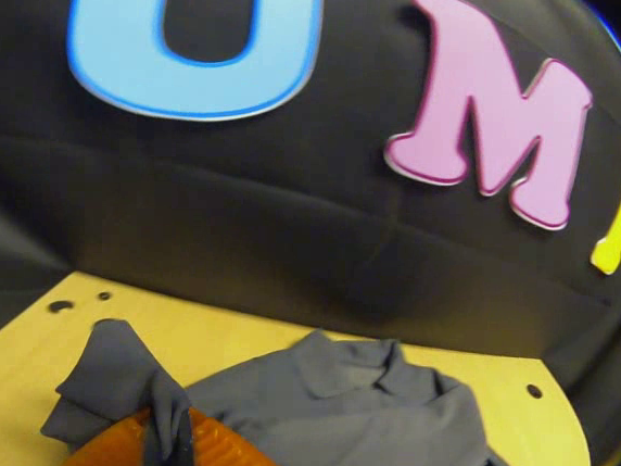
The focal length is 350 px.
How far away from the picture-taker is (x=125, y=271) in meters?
0.489

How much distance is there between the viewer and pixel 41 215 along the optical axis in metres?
0.409

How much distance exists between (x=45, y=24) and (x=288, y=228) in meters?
0.440

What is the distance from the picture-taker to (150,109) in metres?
0.344

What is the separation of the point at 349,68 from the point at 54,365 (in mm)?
527

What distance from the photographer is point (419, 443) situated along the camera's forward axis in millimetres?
370

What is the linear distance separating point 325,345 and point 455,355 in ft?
0.978

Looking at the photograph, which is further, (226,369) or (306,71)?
(226,369)

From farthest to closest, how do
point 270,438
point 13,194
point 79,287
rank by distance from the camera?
point 79,287, point 13,194, point 270,438

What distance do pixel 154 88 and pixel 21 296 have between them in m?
0.474

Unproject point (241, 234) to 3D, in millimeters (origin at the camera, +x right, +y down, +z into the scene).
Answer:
(-91, 2, 455)

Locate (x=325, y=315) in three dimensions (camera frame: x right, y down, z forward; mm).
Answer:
(29, 147, 549)

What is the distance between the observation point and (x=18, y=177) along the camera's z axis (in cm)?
36.4

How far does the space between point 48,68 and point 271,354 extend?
0.530 m

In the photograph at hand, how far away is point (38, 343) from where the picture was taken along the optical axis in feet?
1.053

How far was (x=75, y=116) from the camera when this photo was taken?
336 mm

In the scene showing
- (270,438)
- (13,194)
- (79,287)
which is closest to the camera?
(270,438)

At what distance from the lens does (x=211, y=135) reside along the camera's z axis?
376mm

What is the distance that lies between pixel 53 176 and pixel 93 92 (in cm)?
15.5

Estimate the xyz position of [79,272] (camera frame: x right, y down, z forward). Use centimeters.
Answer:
(-39.1, 7.4, 49.6)

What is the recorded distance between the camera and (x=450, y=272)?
1.667 feet

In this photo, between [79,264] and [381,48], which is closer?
[381,48]

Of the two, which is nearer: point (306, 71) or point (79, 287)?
point (306, 71)
